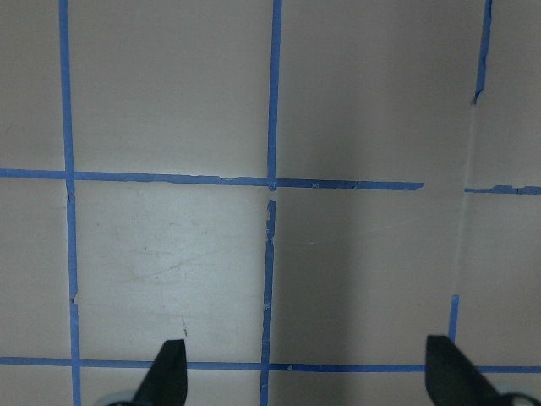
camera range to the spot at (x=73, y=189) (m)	0.467
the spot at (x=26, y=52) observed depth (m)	0.443
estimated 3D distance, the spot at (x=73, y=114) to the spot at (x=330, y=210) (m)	0.323
